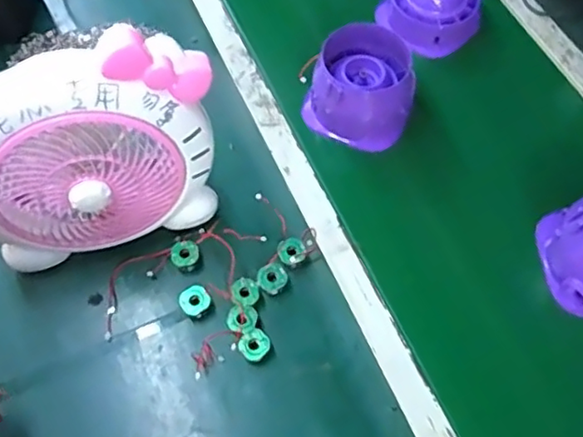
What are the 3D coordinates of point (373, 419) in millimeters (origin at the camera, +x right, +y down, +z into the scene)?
(85, 206, 632)

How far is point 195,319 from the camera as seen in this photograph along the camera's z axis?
0.671m

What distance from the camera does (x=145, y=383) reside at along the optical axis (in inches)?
25.14

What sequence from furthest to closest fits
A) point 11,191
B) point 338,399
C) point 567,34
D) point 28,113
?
point 567,34 → point 338,399 → point 11,191 → point 28,113

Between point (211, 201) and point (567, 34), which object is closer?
point (211, 201)

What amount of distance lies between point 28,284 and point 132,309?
12.4cm

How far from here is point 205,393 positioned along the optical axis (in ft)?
2.094

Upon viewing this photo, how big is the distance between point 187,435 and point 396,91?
1.506 feet

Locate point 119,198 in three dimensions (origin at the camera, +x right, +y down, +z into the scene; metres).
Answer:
(-0.176, -0.021, 0.614)

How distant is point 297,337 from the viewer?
0.662 meters

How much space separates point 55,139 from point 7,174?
55 mm

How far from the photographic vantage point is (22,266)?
0.668 m

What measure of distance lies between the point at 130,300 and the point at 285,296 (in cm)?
17.3

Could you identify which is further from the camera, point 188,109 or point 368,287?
point 368,287

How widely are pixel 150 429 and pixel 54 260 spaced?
21.3 centimetres

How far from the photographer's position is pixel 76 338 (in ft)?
2.176

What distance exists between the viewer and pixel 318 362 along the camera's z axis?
2.138 feet

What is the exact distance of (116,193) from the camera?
606 mm

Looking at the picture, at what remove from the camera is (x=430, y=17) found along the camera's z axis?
2.730ft

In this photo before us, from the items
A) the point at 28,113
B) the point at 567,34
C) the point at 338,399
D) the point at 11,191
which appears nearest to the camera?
the point at 28,113

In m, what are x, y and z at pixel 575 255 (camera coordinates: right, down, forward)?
(0.312, 0.040, 0.661)

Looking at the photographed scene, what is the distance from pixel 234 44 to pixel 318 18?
261mm
